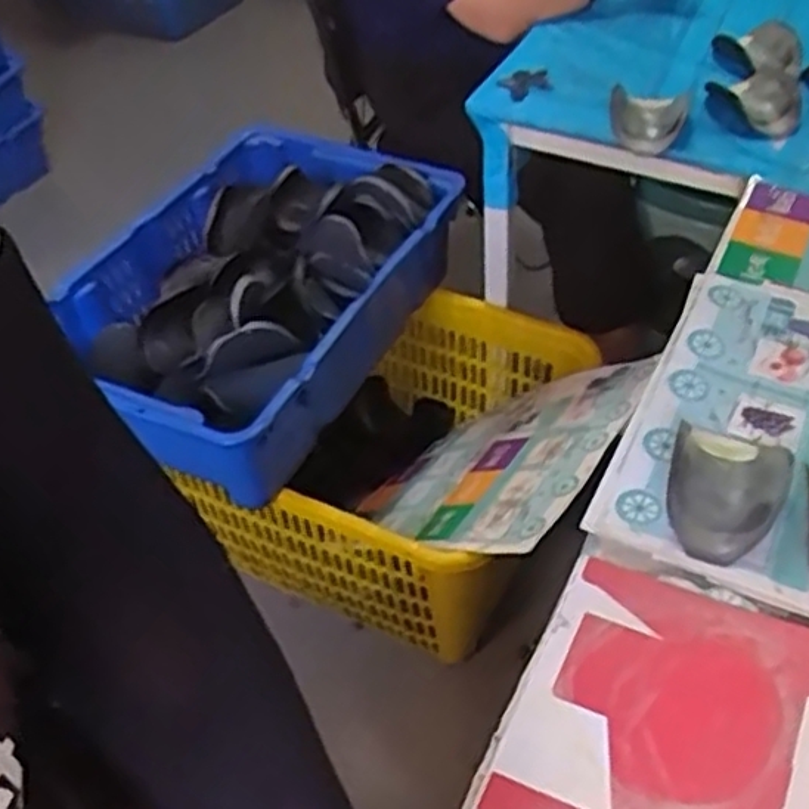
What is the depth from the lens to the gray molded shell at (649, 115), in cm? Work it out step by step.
Edges: (608, 110), (689, 110)
True span across the view ≈ 11.3 cm
Apparent span = 689 - 608 = 81 px
Focal length ≈ 950 px
Depth = focal length · true span / apparent span = 950 · 11.3 / 81 = 132.5 cm
